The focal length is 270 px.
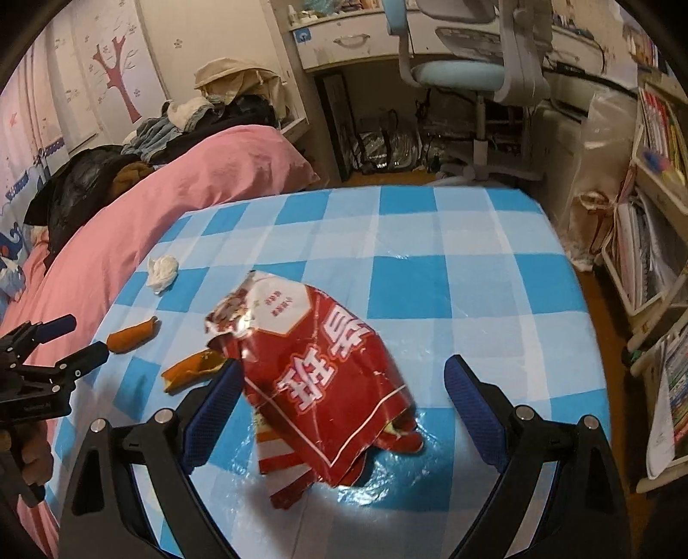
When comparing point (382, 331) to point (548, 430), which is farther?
point (382, 331)

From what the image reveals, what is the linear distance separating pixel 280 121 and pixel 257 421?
0.94 m

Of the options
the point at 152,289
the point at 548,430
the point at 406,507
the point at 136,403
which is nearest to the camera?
the point at 548,430

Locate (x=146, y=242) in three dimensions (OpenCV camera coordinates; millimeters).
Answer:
(-297, -70, 313)

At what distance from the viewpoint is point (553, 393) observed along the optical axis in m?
0.10

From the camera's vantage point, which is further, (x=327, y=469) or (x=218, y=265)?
(x=218, y=265)

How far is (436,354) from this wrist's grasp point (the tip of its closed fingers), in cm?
5.3

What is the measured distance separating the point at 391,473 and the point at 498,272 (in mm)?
146

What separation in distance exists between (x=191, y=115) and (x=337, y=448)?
93.2 centimetres

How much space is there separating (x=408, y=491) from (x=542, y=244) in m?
0.20

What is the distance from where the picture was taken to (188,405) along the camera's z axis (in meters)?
0.07

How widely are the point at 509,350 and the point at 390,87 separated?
147.5 cm

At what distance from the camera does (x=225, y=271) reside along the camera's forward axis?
9.23 inches

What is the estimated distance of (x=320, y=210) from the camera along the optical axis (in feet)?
0.86

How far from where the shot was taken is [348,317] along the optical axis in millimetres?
139

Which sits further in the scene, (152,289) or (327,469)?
(152,289)

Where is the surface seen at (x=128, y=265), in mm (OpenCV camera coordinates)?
(-312, -35, 288)

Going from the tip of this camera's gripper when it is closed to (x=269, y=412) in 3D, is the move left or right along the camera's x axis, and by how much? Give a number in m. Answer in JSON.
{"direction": "left", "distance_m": 0.039}

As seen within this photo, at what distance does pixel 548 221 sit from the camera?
18.9cm

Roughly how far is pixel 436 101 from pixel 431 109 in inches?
2.23

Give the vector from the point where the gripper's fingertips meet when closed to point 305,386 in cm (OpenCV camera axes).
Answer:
(-2.1, 1.5, 0.2)

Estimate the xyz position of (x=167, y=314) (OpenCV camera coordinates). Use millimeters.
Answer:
(-171, 25, 215)

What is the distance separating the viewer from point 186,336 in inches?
7.57

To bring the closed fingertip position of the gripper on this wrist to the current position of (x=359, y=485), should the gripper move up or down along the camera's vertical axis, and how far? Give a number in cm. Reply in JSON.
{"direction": "down", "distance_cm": 6.0}

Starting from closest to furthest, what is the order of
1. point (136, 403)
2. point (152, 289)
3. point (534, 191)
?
point (136, 403) → point (152, 289) → point (534, 191)

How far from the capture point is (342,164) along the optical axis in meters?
1.16

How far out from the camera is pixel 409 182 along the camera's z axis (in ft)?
3.65
